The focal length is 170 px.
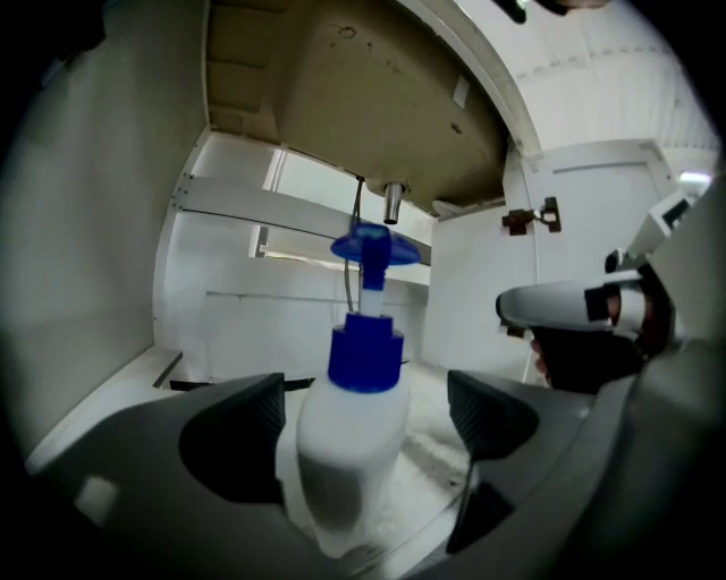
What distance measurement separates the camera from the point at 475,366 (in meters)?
0.276

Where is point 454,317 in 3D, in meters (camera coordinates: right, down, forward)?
(0.186, 0.061, 0.332)

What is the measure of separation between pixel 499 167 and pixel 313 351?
66.1 centimetres

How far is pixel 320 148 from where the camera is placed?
0.274m

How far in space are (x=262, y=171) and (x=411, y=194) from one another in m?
0.395

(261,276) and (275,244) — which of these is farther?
(275,244)

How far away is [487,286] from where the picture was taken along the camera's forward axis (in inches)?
11.04

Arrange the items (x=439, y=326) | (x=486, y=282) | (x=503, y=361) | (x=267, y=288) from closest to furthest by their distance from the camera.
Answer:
(x=503, y=361), (x=486, y=282), (x=439, y=326), (x=267, y=288)

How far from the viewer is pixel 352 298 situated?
52.9 cm

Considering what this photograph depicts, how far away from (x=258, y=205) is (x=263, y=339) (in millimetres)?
334

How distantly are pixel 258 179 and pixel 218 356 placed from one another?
463mm

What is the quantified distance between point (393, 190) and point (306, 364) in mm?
510

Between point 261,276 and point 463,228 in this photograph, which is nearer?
point 463,228

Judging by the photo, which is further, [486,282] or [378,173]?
[378,173]

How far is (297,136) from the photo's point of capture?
0.787ft

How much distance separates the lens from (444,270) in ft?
1.192

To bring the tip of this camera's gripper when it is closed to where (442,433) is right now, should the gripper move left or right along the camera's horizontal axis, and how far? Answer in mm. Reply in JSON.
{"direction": "right", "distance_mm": 79}

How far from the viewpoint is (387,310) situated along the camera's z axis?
0.613m

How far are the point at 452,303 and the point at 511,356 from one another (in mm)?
154

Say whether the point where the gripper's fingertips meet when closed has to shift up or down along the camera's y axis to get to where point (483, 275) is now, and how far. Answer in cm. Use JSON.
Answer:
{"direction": "up", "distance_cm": 7.8}

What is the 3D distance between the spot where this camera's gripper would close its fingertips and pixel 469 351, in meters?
0.277

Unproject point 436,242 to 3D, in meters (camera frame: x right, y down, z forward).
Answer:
(0.170, -0.110, 0.386)

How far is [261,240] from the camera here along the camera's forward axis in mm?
518

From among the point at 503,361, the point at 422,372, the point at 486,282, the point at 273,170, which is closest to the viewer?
the point at 503,361

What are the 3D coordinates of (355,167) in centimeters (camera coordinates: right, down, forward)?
(-2.1, -26.3, 32.2)

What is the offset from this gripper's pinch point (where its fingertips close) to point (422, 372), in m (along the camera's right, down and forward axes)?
(0.110, 0.119, 0.213)

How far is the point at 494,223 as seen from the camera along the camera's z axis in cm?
27.1
